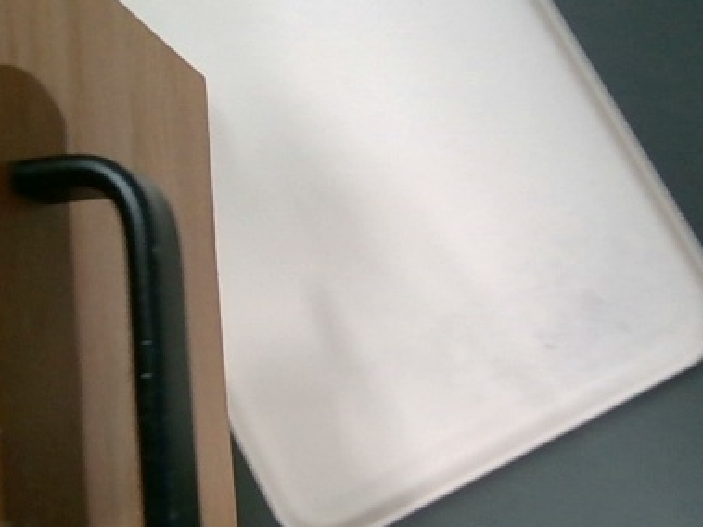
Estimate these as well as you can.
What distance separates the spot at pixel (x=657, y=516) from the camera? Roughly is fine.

36 cm

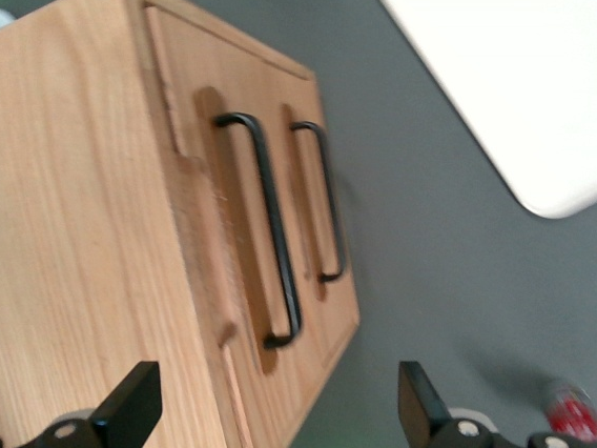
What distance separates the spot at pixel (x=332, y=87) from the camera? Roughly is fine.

52 cm

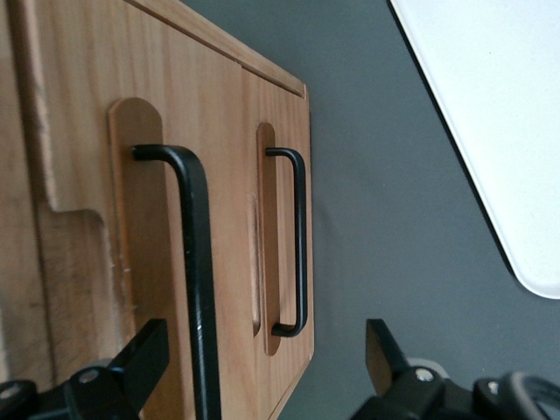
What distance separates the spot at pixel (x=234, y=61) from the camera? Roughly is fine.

24 cm

